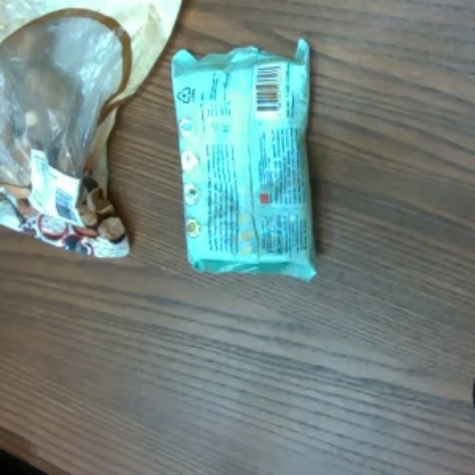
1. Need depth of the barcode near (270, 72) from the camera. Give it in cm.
26.8 cm
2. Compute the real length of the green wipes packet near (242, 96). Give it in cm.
12.5 cm
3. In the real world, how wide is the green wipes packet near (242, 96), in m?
0.070 m
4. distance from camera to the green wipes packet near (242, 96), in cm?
27.3 cm
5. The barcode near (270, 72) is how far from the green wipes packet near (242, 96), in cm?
1.9 cm
